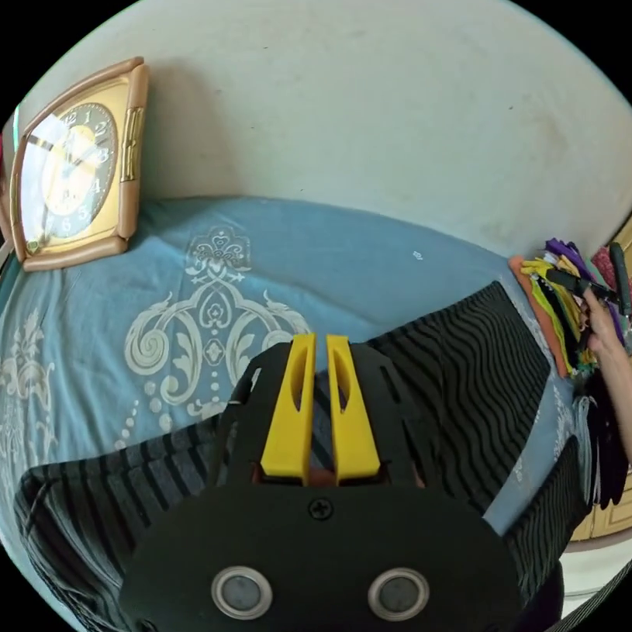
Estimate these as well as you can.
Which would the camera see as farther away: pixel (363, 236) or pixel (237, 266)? Pixel (363, 236) is further.
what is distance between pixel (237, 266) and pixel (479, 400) Roughly 0.40 m in a straight line.
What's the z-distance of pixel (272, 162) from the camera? The camera is 0.37 m from pixel (272, 162).
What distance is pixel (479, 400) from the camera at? It's 0.24 m away.
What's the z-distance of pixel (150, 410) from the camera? Its depth is about 0.17 m.
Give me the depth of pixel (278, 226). 0.37 m, roughly.
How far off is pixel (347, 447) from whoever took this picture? I'd say 0.06 m.
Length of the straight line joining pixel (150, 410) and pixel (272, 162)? Roughly 0.45 m in a straight line.
